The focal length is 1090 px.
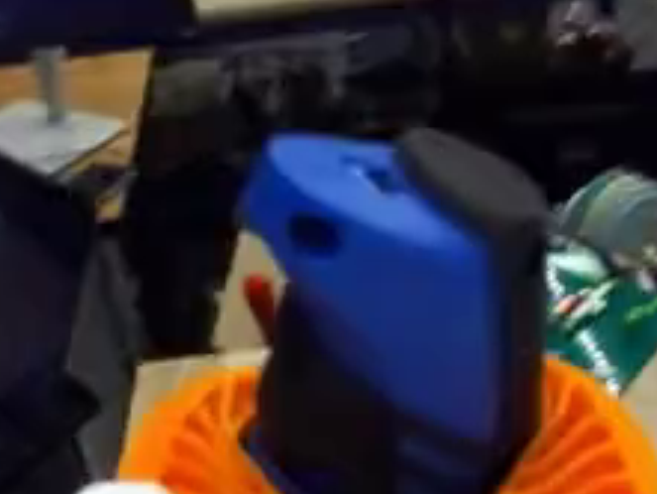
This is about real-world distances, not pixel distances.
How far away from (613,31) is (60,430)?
241.7 cm

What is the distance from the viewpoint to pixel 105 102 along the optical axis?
1793mm

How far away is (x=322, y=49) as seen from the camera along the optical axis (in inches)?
130.15

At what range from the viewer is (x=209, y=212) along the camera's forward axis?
9.257 ft

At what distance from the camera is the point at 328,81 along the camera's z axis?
3.132 meters

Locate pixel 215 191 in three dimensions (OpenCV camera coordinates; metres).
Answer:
(-0.294, -0.141, 2.886)

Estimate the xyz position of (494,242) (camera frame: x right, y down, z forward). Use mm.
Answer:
(24, -1, 154)

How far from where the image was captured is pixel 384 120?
2.905 m

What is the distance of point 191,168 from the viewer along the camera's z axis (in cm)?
297.4

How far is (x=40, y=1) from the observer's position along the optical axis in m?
1.545

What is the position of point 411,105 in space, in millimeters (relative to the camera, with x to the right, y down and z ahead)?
(225, -376, 2952)

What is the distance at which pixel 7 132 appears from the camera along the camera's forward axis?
1719 mm

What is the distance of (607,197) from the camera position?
123.9 cm
